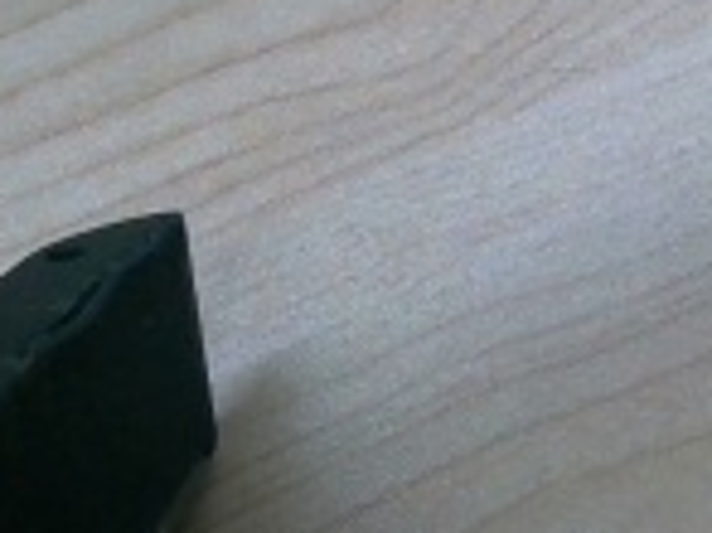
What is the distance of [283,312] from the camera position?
0.379 ft

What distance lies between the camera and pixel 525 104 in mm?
120

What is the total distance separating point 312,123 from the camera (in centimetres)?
12.4

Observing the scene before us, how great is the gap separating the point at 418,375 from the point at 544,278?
0.02 metres

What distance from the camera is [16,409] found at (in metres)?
0.07

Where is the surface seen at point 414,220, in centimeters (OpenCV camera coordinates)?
(0.7, -0.5, 11.7)

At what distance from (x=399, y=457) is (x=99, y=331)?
37 millimetres

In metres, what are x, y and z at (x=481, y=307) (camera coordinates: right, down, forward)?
(0.013, 0.004, 0.111)

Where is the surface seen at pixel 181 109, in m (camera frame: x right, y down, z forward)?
(-0.019, -0.018, 0.128)

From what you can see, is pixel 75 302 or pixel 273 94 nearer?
pixel 75 302

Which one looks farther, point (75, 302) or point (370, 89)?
point (370, 89)

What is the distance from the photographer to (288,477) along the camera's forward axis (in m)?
0.11

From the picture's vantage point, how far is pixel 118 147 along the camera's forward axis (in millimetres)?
127

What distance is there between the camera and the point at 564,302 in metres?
0.11

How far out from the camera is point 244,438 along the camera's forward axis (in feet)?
0.36

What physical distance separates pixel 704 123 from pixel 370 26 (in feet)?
0.14

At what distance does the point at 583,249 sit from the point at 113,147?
5.4cm

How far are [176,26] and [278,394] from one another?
48 millimetres

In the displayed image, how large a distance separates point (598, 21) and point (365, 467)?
0.06m

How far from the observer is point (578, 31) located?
0.12m

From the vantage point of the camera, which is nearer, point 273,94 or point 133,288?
point 133,288
